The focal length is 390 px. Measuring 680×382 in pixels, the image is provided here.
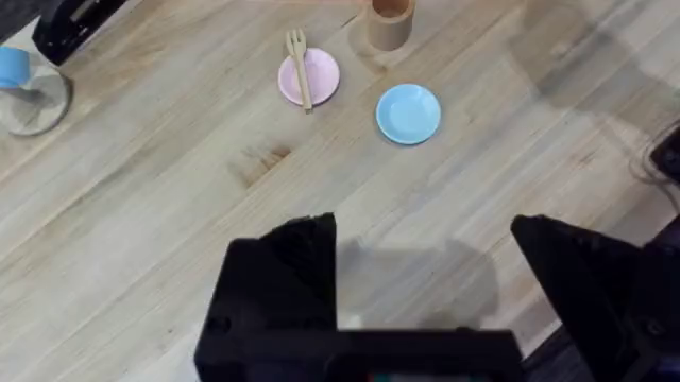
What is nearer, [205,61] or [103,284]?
[103,284]

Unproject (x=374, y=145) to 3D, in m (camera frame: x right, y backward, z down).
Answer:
(0.047, -0.483, -0.061)

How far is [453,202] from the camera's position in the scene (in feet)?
1.518

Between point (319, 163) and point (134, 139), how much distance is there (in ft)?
0.810

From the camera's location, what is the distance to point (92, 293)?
0.471 meters

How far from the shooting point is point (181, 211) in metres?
0.484

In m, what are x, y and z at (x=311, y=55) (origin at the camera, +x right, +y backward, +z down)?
(-0.033, -0.505, -0.182)

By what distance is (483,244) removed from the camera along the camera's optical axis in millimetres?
450

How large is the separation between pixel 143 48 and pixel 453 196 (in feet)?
1.506

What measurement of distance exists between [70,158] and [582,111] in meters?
0.654

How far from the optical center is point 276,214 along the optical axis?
47.4 cm

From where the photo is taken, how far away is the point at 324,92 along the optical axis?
0.494 meters

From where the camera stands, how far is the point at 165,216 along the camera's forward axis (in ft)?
1.587

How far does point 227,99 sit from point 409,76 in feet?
0.783

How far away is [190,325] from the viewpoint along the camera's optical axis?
456mm

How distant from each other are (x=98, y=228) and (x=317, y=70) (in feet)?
1.125

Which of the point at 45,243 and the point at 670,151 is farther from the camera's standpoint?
the point at 45,243

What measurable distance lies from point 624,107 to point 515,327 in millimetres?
298

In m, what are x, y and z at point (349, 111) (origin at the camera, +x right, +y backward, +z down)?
(0.016, -0.494, -0.106)

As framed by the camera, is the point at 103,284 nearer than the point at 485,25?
Yes

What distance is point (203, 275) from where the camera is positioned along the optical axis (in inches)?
18.35
